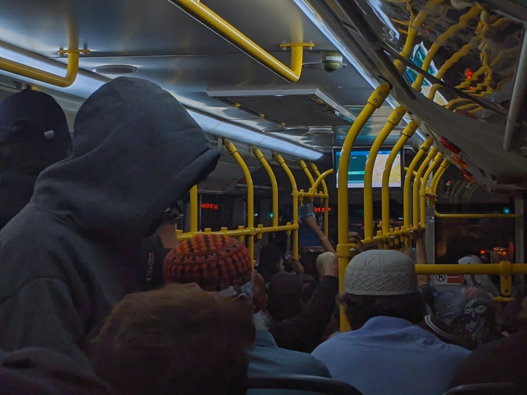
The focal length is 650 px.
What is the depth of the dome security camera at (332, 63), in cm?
362.1
